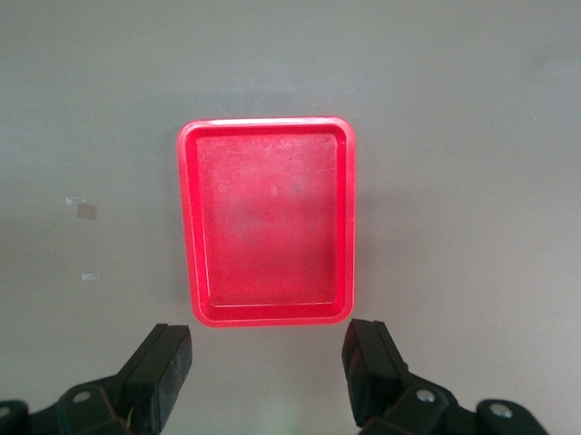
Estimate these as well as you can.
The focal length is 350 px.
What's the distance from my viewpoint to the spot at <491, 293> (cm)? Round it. 60 cm
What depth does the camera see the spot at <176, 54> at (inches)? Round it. 20 in
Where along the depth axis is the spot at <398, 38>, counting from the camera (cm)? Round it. 51 cm
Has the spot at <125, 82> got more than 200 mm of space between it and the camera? yes
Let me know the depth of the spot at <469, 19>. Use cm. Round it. 51 cm
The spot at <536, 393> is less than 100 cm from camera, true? yes
